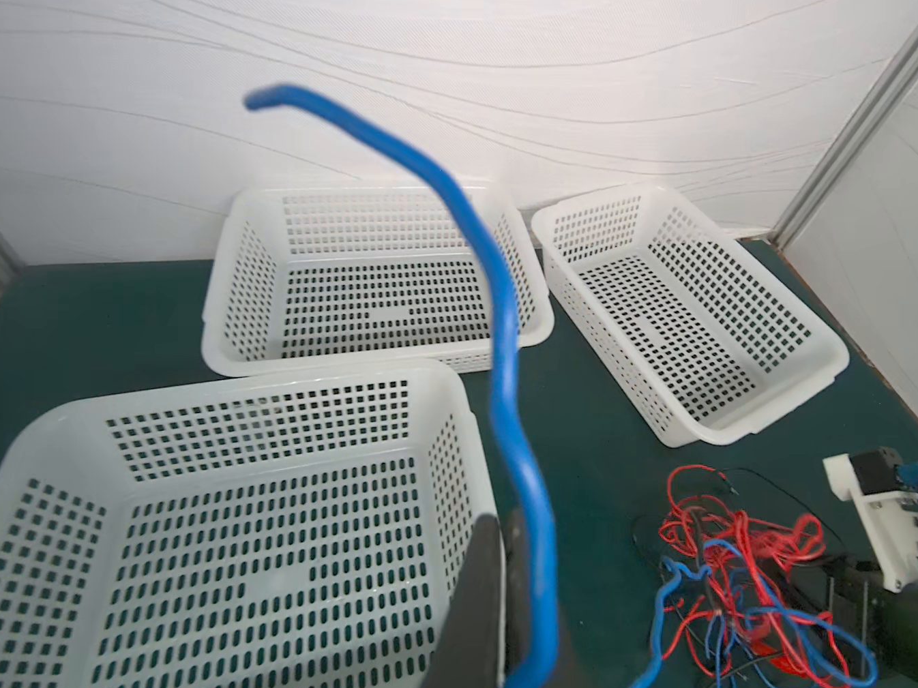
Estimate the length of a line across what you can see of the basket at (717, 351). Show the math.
True size ~ 35.8 cm
Edge pixels: (602, 190), (773, 420)
Apparent size = sqrt((773 - 602)**2 + (420 - 190)**2) = 287 px
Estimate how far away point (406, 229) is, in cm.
64.9
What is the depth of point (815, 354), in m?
0.557
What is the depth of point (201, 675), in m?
0.350
